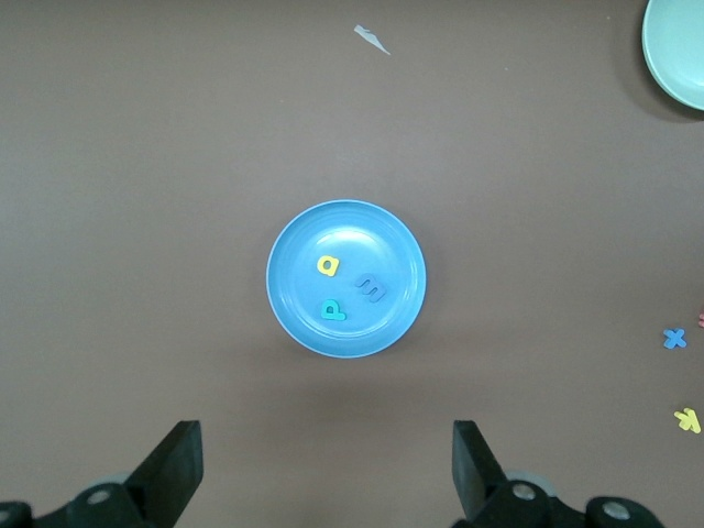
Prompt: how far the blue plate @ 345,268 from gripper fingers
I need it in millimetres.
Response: 391 millimetres.

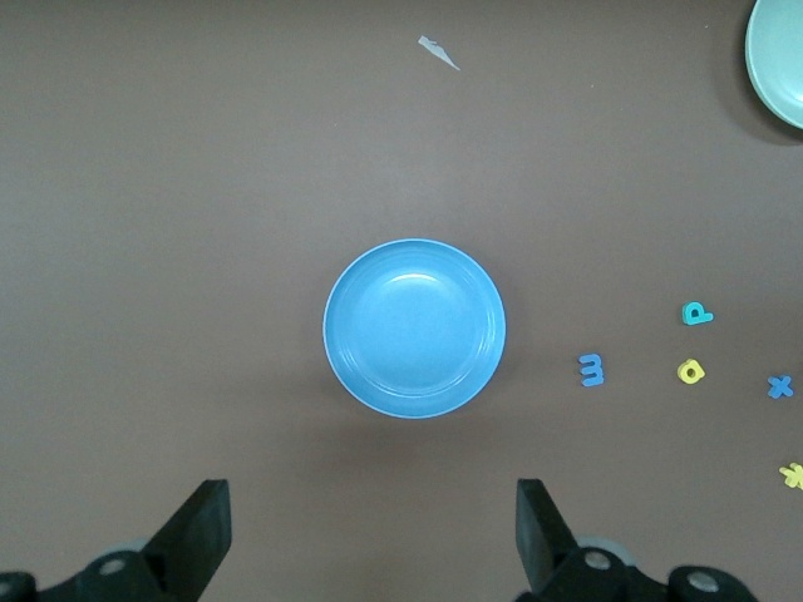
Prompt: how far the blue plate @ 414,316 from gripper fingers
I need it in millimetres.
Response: 389 millimetres.

